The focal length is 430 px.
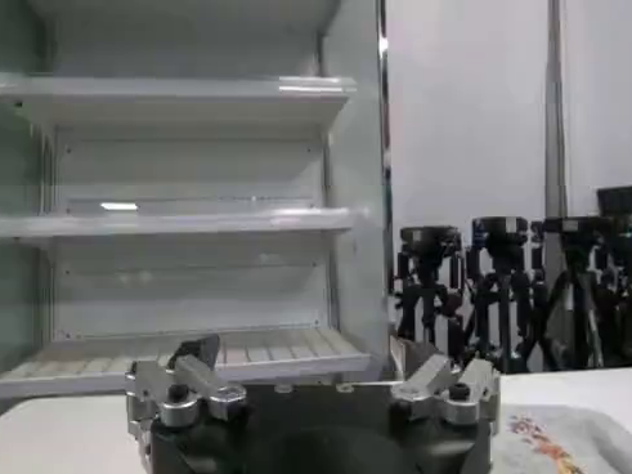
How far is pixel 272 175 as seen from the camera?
4.787ft

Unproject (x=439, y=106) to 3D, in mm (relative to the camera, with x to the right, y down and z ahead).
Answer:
(514, -548, 1838)

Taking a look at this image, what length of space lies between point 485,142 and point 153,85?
140.0cm

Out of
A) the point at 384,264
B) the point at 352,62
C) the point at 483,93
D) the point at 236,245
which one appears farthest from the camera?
the point at 483,93

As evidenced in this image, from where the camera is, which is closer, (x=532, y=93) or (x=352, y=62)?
(x=352, y=62)

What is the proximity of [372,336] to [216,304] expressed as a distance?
0.55 metres

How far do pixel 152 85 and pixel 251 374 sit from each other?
77.8 centimetres

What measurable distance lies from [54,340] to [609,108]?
95.40 inches

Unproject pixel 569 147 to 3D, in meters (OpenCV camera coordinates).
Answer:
(1.113, -0.394, 1.968)

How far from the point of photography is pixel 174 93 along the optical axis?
1.09 metres

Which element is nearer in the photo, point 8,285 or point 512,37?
point 8,285

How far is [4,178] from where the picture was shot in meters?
1.06

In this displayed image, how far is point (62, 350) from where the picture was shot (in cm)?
114.6

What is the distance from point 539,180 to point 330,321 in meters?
1.19

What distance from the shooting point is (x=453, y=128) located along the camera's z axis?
1.85 metres

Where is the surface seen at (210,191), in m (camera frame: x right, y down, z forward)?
(-0.356, -0.153, 1.404)

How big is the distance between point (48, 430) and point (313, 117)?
1.07m

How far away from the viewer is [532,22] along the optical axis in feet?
6.39

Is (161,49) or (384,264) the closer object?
(384,264)

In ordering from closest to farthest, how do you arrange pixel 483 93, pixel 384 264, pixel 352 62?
pixel 384 264 → pixel 352 62 → pixel 483 93

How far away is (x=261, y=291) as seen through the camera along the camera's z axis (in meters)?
1.40

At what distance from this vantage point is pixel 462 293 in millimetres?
1154

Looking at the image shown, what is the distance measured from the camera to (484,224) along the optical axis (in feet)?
4.34
